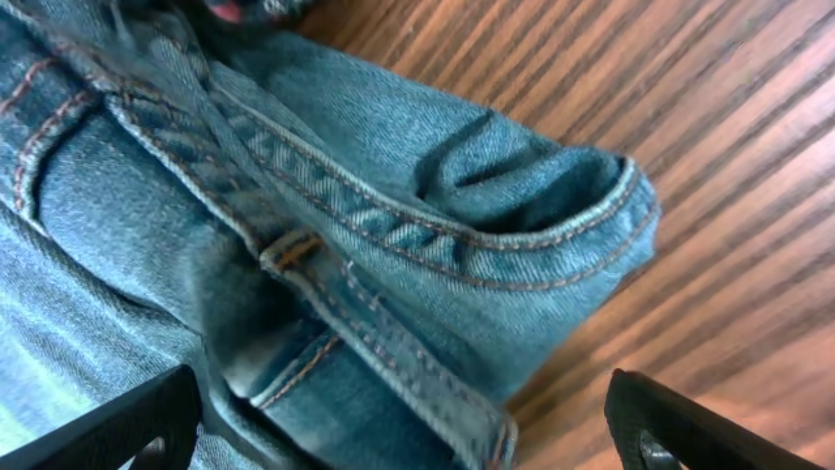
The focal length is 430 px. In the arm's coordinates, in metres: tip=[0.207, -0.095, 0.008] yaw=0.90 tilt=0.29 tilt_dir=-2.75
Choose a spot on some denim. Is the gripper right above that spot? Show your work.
Denim: at (419, 293)
Spot straight below the gripper: (412, 389)
Error right in the image ≈ 0.002 m
Error up in the image ≈ 0.023 m
Image right, in the arm's axes = (cos(yaw), sin(yaw)) = (cos(0.90), sin(0.90)) = (0.622, 0.783)
Image up, in the arm's axes = (-sin(yaw), cos(yaw)) = (-0.783, 0.622)
Move = error right · image right + error up · image up = 0.002 · (0.622, 0.783) + 0.023 · (-0.783, 0.622) = (-0.017, 0.016) m
New position = tip + move = (0.207, -0.095) + (-0.017, 0.016) = (0.190, -0.079) m
Distance to move = √((-0.017)² + 0.016²) = 0.023 m
Lined up (within 0.02 m)? 0.023 ≥ 0.02, so no
